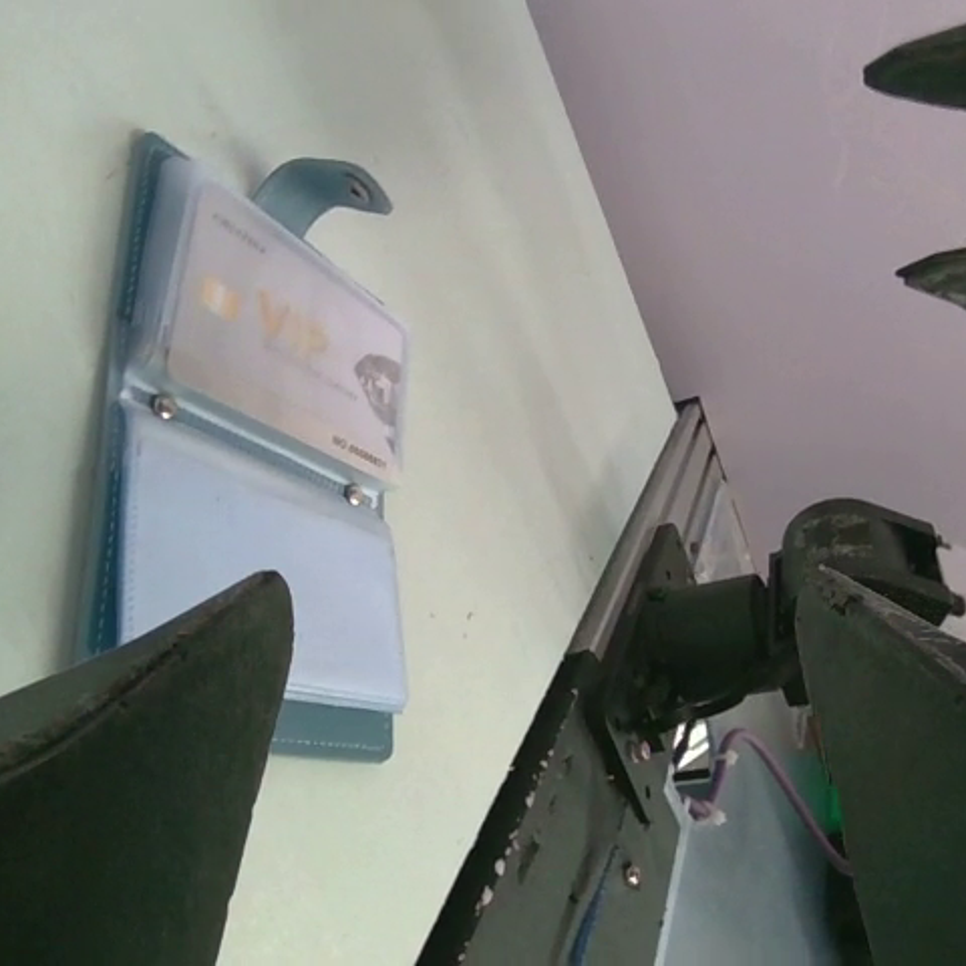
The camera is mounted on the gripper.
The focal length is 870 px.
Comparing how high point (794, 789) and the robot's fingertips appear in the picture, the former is lower.
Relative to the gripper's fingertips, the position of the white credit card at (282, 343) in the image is higher.
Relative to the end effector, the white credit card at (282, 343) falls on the left.
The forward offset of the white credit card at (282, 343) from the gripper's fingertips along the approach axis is 9.9 cm.
